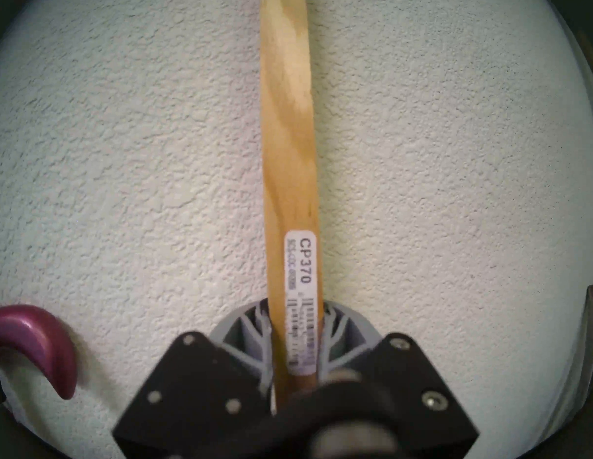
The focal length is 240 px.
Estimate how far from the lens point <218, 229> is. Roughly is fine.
Approximately 4 inches.
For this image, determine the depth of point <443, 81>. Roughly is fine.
Approximately 5 inches.
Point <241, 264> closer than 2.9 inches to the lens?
No.
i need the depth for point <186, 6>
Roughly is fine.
Approximately 4 inches.
